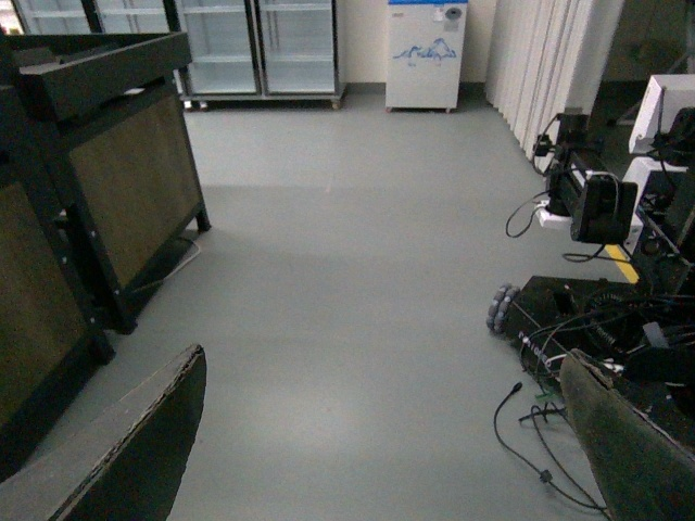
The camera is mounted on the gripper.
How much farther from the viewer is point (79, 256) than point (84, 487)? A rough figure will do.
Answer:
43in
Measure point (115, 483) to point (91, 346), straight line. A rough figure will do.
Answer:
50in
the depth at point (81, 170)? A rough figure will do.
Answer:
44in
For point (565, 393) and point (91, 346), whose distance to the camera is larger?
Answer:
point (91, 346)
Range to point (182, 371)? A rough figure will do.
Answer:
3in
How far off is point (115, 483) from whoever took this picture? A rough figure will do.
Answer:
3in
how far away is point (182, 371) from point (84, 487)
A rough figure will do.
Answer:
1in
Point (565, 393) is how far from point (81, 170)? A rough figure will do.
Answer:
51in
